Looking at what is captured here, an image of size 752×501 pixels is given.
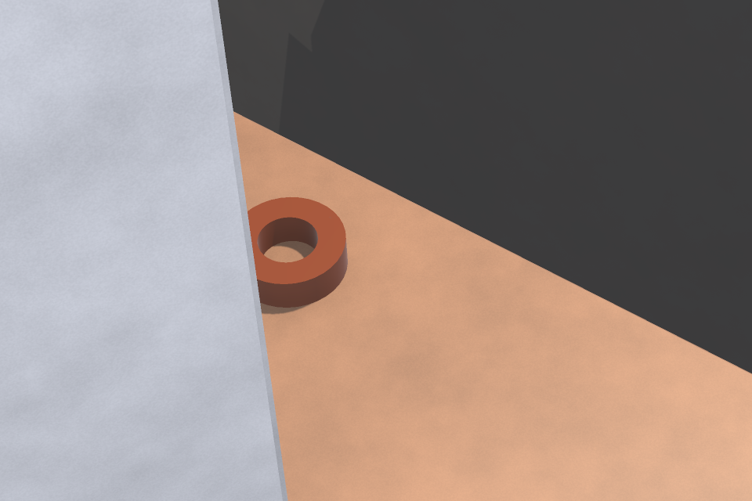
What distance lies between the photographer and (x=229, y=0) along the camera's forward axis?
1.496m

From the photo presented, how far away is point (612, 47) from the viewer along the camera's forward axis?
123.1 centimetres

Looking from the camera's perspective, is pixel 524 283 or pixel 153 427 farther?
pixel 524 283

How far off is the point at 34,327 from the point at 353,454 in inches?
13.01

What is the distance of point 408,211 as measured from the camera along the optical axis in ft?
2.974

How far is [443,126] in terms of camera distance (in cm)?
142.0

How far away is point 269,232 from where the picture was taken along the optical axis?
2.901 feet

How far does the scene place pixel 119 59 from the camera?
434mm

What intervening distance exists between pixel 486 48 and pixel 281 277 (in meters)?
0.518

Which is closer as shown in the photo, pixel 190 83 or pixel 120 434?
pixel 190 83

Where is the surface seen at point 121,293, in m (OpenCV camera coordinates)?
(-0.076, 0.013, 0.497)

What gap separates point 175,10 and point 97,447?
6.95 inches

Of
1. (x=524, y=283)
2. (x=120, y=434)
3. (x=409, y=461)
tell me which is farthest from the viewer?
(x=524, y=283)

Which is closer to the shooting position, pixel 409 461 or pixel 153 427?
pixel 153 427

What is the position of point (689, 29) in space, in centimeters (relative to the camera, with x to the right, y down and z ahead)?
(22.2, -15.7, 117.2)

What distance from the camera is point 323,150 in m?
1.558

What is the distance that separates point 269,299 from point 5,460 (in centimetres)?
33.9

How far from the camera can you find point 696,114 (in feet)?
4.011

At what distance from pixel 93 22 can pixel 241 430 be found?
192 mm

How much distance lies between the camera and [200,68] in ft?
1.466

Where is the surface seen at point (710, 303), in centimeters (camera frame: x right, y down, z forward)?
(27.4, 4.3, 135.2)

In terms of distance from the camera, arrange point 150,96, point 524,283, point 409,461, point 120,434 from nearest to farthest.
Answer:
point 150,96
point 120,434
point 409,461
point 524,283

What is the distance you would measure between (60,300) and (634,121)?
2.756 ft
